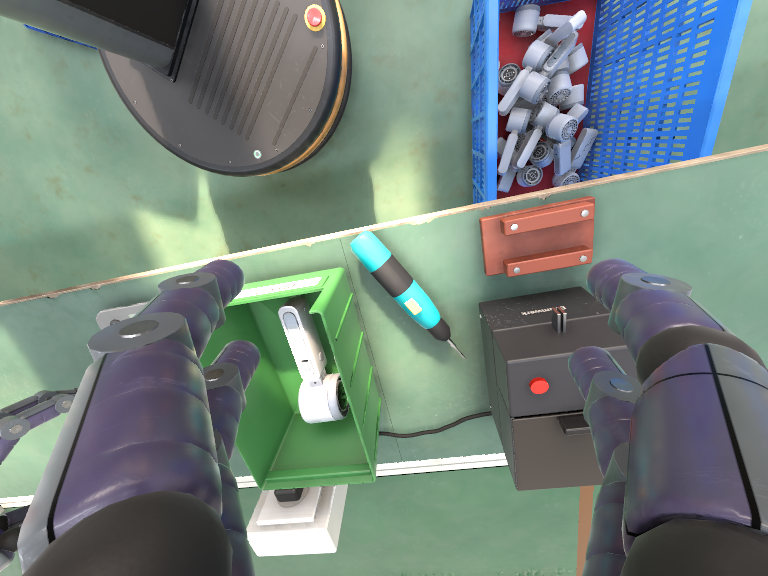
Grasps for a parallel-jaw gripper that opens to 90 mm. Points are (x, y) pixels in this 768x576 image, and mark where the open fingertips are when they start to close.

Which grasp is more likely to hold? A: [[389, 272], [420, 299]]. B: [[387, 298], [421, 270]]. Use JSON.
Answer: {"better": "B", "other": "too_narrow"}

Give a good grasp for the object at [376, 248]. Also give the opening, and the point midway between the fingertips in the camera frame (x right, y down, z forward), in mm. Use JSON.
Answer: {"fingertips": [[388, 298], [422, 273]], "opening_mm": 54, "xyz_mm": [27, -2, 390]}

